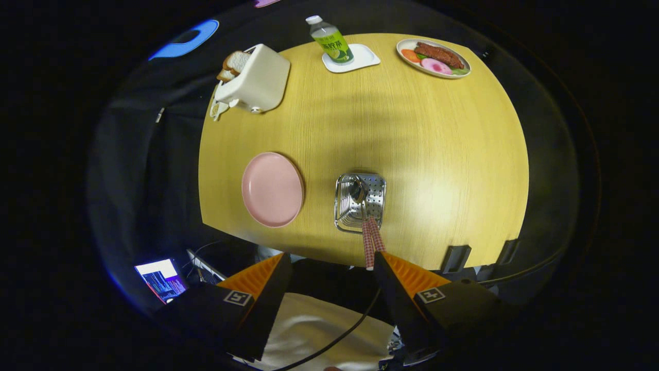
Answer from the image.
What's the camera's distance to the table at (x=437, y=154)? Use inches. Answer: It's about 11.0 inches away.
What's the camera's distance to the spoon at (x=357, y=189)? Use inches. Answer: It's about 12.9 inches away.
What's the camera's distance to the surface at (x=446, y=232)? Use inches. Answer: It's about 11.3 inches away.
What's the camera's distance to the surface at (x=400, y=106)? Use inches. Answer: It's about 11.7 inches away.
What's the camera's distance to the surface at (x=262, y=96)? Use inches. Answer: It's about 12.8 inches away.
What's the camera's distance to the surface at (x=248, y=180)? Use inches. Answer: It's about 17.1 inches away.
